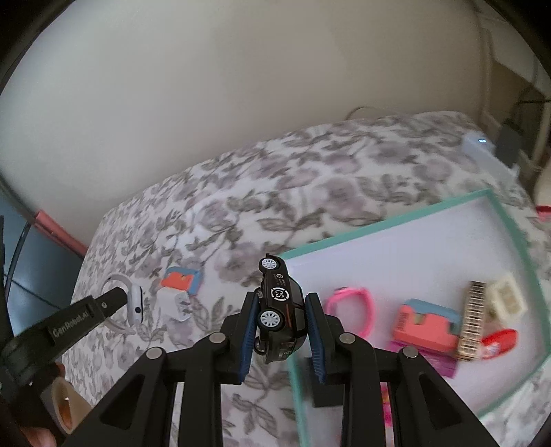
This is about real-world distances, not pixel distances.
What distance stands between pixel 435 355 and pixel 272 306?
0.166 meters

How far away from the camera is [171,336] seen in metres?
0.265

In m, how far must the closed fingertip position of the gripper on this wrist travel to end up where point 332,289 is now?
0.106

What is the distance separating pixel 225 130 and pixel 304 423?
54.6cm

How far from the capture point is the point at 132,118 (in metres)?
0.390

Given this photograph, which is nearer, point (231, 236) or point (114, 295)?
point (114, 295)

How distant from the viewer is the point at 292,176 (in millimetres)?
332

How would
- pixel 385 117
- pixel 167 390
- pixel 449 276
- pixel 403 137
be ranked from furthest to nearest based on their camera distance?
1. pixel 385 117
2. pixel 403 137
3. pixel 449 276
4. pixel 167 390

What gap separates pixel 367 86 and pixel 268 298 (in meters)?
0.451

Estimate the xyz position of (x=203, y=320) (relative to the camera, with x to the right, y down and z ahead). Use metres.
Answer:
(-0.103, 0.106, 0.260)

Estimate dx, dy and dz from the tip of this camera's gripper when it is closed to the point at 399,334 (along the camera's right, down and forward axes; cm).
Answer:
(10.6, 4.6, 2.5)

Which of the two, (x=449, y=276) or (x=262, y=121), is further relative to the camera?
(x=262, y=121)

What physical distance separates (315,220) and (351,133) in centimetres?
20.2

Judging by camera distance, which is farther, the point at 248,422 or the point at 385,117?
the point at 385,117

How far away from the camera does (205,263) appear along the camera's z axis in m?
0.309

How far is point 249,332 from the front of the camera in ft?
0.275

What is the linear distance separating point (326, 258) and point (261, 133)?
1.152 ft

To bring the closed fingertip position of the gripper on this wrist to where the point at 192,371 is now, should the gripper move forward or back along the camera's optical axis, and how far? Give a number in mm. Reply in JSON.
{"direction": "back", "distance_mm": 74}

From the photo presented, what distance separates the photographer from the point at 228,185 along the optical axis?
38.8 centimetres

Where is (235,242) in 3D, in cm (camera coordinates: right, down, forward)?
(-6.4, 0.0, 30.6)

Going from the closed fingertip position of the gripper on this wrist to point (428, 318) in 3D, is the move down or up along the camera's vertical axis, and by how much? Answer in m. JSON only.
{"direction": "down", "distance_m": 0.033}

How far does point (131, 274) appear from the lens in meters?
0.382

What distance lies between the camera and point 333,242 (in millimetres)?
223

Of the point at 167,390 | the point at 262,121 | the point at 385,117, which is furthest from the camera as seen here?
the point at 262,121

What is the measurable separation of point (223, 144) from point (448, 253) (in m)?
0.505

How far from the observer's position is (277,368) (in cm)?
19.9

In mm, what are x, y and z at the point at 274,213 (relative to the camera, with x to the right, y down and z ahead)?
(-6, -43, 306)
